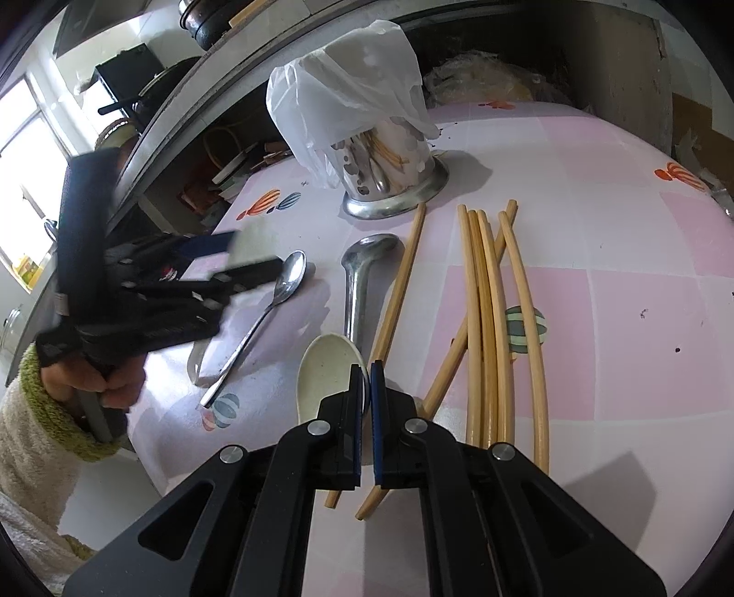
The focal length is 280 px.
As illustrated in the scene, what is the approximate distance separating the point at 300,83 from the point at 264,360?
0.213 meters

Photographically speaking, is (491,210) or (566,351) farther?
(491,210)

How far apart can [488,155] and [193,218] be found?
1.118 meters

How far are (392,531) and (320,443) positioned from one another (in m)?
0.079

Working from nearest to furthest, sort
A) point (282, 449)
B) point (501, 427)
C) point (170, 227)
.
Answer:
point (282, 449) → point (501, 427) → point (170, 227)

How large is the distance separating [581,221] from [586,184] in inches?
2.17

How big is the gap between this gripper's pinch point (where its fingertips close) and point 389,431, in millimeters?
49

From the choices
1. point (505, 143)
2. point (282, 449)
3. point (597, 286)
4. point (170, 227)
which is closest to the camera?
point (282, 449)

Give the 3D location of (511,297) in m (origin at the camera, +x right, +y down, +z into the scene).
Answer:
(0.088, -0.004, 0.153)

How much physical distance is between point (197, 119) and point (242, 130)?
71.2cm

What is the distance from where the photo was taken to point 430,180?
0.808ft

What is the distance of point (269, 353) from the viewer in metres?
0.213

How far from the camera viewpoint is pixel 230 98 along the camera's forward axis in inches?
15.86

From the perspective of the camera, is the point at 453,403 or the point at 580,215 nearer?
the point at 453,403

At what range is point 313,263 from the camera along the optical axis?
0.259m

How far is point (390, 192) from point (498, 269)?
13.3cm

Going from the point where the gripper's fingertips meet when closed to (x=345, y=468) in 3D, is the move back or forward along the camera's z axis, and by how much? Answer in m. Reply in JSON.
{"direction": "back", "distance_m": 0.061}

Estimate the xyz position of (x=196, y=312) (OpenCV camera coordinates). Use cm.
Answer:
(-8.2, 0.4, 12.2)

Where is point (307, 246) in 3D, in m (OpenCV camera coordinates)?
(-0.058, -0.058, 0.283)

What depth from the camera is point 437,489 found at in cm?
5.5

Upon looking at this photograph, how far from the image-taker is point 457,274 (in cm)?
18.1

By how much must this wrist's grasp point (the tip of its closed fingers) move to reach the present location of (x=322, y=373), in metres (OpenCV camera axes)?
(-0.023, 0.000, 0.015)

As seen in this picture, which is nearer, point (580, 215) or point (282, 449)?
point (282, 449)

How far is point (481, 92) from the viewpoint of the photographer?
0.339m

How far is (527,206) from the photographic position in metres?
0.188

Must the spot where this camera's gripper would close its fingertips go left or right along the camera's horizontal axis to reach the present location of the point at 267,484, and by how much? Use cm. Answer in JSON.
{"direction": "left", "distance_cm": 2.4}

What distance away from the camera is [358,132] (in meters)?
0.188
